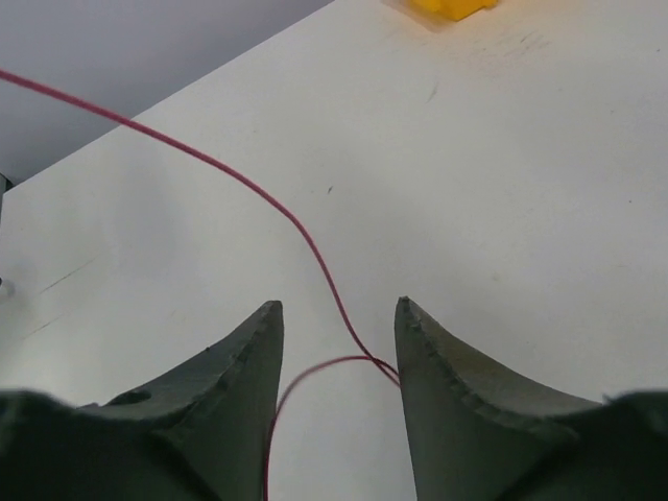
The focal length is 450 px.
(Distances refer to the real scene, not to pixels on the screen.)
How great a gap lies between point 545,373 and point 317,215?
0.563 ft

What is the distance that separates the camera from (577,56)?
32.3 cm

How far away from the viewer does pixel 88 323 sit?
1.034 ft

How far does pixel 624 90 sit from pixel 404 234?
174mm

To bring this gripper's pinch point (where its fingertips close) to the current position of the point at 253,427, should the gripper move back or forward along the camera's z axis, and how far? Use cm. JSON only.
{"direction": "back", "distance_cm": 4.2}

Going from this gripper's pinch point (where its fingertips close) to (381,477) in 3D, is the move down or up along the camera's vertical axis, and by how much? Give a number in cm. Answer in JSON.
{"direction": "down", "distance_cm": 7.8}

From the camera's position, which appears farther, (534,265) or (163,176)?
(163,176)

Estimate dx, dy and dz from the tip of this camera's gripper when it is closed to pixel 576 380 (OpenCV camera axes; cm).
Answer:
(10.1, 3.6, 3.9)

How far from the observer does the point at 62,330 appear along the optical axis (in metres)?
0.32

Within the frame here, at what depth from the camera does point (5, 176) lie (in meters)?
0.55

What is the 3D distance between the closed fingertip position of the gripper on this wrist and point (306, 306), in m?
0.12

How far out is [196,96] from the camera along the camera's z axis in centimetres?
49.0

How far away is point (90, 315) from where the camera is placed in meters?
0.32

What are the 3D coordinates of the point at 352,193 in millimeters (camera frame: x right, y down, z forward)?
(13, -39, 310)

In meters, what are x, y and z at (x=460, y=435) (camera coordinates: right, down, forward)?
(0.022, 0.032, 0.078)

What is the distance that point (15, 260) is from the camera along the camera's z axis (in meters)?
0.40

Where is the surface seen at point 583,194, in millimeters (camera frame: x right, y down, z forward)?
(139, -31, 246)

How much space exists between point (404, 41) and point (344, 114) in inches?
4.34

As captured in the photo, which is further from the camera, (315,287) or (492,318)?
(315,287)

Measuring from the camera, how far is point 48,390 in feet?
0.94

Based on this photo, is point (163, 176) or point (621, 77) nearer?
point (621, 77)

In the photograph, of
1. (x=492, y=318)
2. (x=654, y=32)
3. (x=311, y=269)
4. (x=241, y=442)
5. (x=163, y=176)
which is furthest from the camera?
(x=163, y=176)

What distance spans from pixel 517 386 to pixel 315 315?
184mm

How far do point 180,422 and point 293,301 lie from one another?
206mm

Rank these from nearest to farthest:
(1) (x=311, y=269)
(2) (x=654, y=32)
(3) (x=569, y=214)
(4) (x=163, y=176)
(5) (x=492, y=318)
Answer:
1. (5) (x=492, y=318)
2. (3) (x=569, y=214)
3. (1) (x=311, y=269)
4. (2) (x=654, y=32)
5. (4) (x=163, y=176)

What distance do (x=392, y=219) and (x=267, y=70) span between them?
276 millimetres

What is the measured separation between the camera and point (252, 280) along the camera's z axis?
0.948ft
